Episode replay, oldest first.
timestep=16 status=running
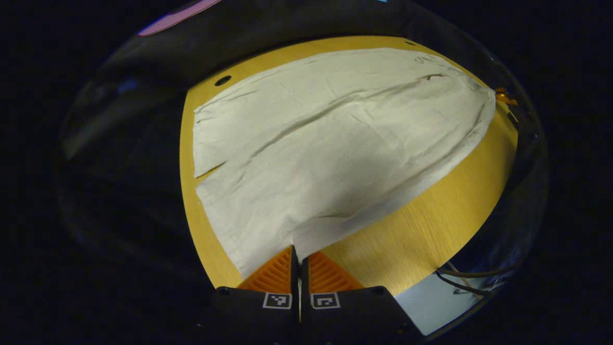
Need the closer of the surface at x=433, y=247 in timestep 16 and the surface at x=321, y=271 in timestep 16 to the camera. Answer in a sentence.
The nearer to the camera, of the surface at x=433, y=247 in timestep 16 and the surface at x=321, y=271 in timestep 16, is the surface at x=321, y=271 in timestep 16.
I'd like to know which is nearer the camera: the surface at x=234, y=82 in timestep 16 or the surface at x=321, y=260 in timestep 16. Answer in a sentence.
Of the surface at x=234, y=82 in timestep 16 and the surface at x=321, y=260 in timestep 16, the shallower in depth is the surface at x=321, y=260 in timestep 16.
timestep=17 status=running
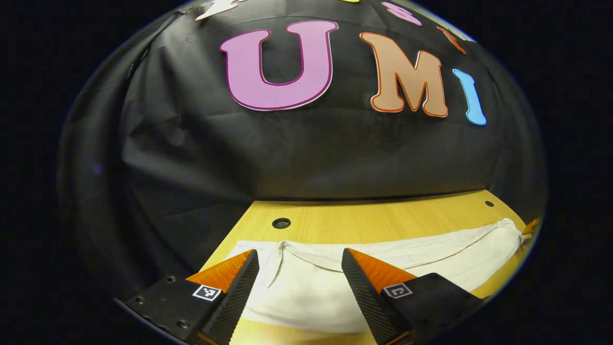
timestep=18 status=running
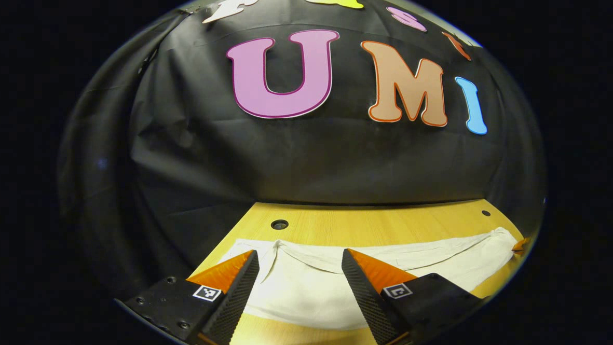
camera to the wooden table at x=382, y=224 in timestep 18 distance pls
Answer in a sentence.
The wooden table at x=382, y=224 in timestep 18 sits 442 millimeters from the camera.
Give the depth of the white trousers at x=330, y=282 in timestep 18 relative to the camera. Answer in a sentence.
The camera's distance to the white trousers at x=330, y=282 in timestep 18 comes out to 253 millimeters.
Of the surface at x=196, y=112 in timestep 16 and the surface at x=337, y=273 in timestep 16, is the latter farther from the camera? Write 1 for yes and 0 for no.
0
